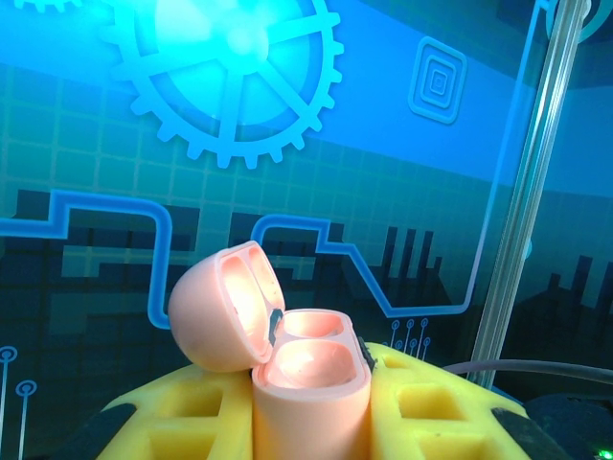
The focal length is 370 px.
So which is further, the coral charging case at (311, 388) or point (422, 227)? Reply in plain English. Looking at the coral charging case at (311, 388) and point (422, 227), the one further back is point (422, 227).
Length of the straight line joining point (422, 259) and the coral charging case at (311, 388)? Reply in plain English. The real-world distance between point (422, 259) and the coral charging case at (311, 388) is approximately 24.4 inches.
how far away is point (361, 425) from the camera in this shot
Reply in plain English. Relative to the camera, point (361, 425) sits at a depth of 2.6 inches.
please estimate depth for point (261, 182)
Reply in plain English. Looking through the camera, point (261, 182) is about 18.8 inches away.
